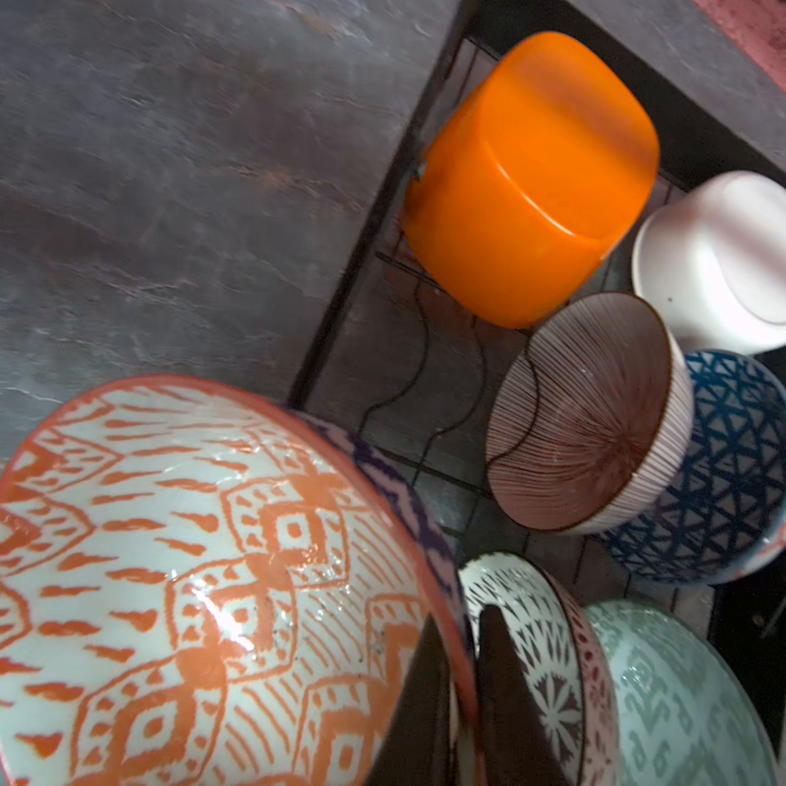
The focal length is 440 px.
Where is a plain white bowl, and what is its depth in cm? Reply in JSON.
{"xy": [726, 258], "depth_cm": 24.4}
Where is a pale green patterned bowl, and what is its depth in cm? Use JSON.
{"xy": [674, 701], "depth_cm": 22.7}
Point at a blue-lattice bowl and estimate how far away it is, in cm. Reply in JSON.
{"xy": [735, 469], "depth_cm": 24.4}
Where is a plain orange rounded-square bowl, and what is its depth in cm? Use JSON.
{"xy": [530, 177], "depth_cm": 17.7}
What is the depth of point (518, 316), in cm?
23.8
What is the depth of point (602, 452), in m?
0.24
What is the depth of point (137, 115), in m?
0.23
